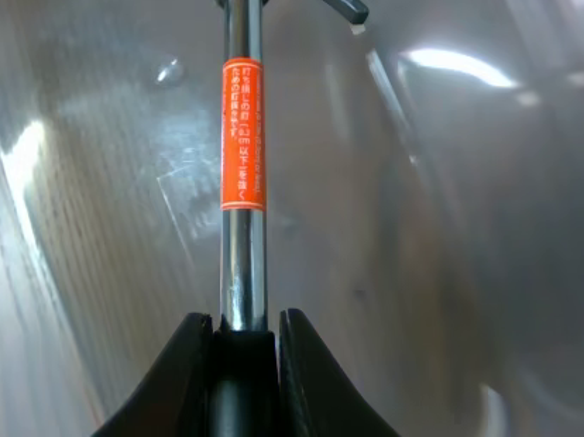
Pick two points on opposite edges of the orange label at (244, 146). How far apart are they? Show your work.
Real size ≈ 3.1 cm
Edges: (244, 58), (244, 207)
Size in pixels = 207 - 58 = 149 px
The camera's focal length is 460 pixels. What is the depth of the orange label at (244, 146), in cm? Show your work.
Distance from the camera = focal length × real size / size in pixels = 460 × 3.1 / 149 = 9.6 cm
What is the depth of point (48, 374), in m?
0.189
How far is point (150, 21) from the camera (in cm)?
19.5
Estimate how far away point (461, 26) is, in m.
0.190
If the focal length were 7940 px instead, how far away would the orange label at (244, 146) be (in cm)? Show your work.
Distance from the camera = focal length × real size / size in pixels = 7940 × 3.1 / 149 = 165.2 cm
